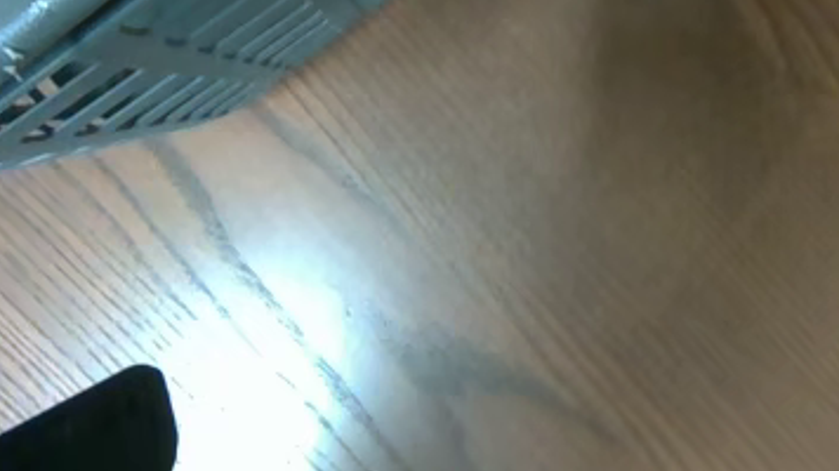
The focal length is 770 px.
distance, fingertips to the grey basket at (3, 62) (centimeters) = 7.0
